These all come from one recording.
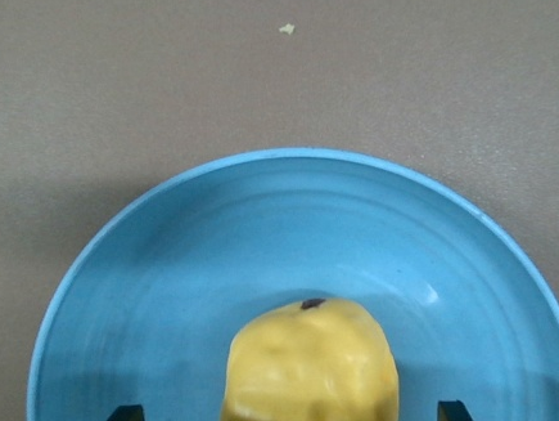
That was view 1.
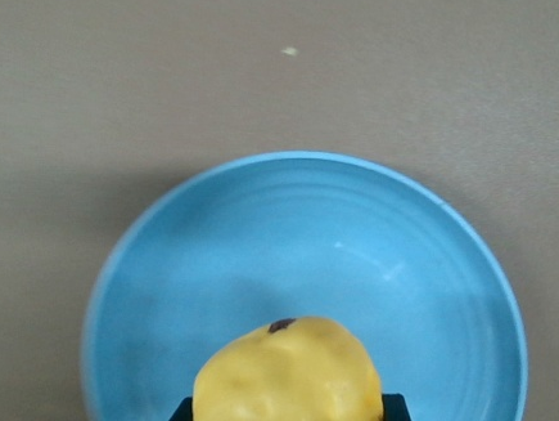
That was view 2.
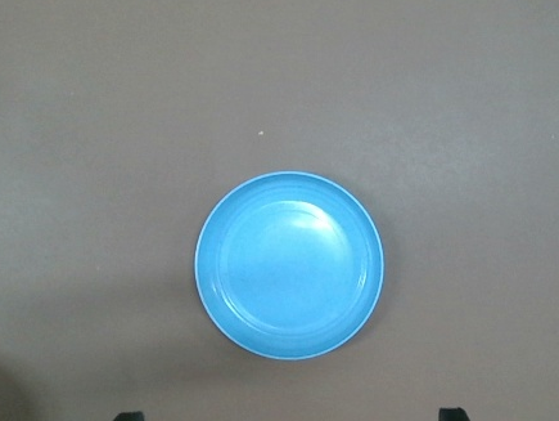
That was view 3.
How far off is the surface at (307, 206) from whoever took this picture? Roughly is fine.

Roughly 53 cm from the viewpoint.

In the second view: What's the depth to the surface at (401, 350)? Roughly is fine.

22 cm or so.

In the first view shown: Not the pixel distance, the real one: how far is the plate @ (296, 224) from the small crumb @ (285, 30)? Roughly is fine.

Looks like 7 cm.

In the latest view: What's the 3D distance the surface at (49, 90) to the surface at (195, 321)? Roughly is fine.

The distance is about 29 cm.

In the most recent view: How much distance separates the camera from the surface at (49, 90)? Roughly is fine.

57 cm.

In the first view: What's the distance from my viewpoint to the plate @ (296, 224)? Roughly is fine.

It's 18 cm away.

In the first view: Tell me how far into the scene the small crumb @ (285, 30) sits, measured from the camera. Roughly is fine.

Close to 19 cm.

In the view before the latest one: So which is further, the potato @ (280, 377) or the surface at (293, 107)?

Farther: the surface at (293, 107)

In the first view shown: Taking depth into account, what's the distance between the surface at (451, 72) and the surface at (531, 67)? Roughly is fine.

~3 cm

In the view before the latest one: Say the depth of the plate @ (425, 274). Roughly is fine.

The camera is 22 cm from the plate @ (425, 274).

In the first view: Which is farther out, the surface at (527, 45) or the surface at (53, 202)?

The surface at (53, 202), by depth.

